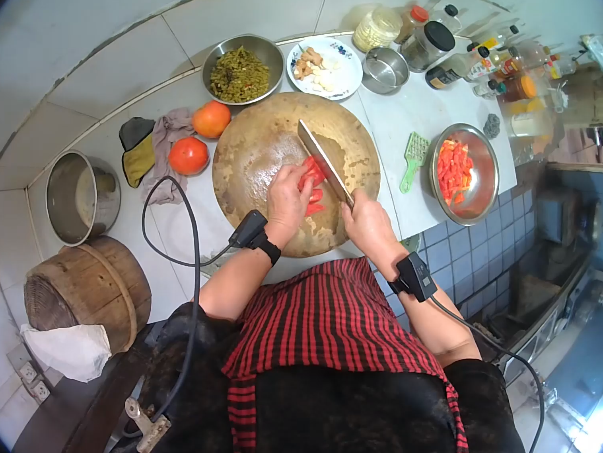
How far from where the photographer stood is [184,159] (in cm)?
47.7

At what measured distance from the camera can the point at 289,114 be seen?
496mm

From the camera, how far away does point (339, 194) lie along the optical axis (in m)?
0.537

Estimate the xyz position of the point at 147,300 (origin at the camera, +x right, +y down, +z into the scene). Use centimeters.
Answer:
(-42.9, 20.7, 56.0)

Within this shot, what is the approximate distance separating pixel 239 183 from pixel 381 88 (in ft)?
1.383

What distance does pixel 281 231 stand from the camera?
44.9 cm

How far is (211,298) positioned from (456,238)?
172.9 centimetres

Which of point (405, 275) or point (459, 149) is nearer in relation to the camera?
point (405, 275)

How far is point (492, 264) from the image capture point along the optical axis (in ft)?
5.403

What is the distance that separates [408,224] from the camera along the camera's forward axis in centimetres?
62.1

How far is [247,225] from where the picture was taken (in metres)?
0.394

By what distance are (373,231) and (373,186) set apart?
19.6 cm

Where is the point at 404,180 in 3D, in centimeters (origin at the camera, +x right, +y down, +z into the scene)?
(27.4, -12.3, 60.1)

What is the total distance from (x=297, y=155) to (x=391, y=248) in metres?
0.282

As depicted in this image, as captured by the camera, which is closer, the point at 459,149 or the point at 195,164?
the point at 195,164

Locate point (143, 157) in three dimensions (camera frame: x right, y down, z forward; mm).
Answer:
(-396, -170, 500)

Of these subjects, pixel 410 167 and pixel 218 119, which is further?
pixel 410 167

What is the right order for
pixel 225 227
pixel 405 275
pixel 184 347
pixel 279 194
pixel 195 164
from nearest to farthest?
pixel 184 347, pixel 405 275, pixel 279 194, pixel 195 164, pixel 225 227

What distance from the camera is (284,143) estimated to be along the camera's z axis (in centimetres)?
50.8

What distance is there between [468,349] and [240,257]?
392 millimetres

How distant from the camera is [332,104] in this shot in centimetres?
49.9

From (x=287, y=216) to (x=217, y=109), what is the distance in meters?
0.274

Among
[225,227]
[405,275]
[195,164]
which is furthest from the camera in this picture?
[225,227]
